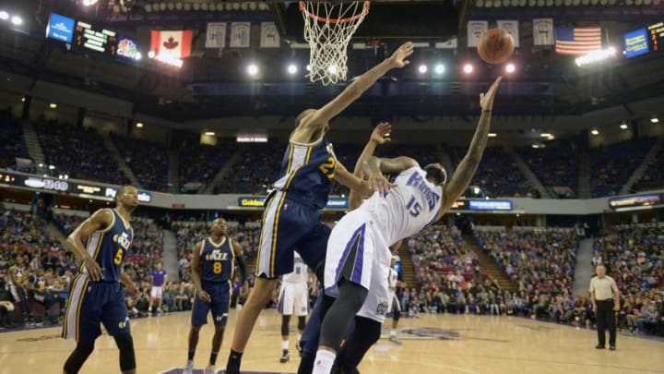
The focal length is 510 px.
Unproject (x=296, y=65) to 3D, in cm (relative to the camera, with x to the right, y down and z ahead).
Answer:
(-186, -636, 2670)

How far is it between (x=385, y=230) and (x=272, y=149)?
31.9 m

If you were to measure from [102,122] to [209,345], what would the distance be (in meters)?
27.8

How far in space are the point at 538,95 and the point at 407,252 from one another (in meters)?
11.2

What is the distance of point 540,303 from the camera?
67.6ft

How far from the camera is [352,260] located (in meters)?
3.28

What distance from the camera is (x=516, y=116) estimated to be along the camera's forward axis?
106 ft

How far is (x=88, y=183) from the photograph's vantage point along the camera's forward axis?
26.9 meters

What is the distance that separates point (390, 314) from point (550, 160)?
20063mm

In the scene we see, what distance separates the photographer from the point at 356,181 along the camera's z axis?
3.93 meters

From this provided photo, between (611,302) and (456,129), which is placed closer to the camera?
(611,302)

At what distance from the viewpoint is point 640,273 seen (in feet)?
67.3

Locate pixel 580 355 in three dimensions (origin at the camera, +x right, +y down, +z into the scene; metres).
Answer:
(4.82, 3.26, 9.91)

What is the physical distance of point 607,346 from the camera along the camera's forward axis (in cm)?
1152

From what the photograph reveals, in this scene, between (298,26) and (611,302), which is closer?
(298,26)

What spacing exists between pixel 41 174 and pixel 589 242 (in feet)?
95.9

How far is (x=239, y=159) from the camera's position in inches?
1366

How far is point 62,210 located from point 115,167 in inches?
147

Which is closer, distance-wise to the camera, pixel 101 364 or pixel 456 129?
pixel 101 364

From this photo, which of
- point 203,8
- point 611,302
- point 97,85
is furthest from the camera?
point 97,85

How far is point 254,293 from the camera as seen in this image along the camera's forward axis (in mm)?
3949

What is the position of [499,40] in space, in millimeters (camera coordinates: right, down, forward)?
(2305, -2019, 7035)

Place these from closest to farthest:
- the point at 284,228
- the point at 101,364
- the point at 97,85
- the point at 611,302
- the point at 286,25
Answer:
the point at 284,228
the point at 101,364
the point at 286,25
the point at 611,302
the point at 97,85
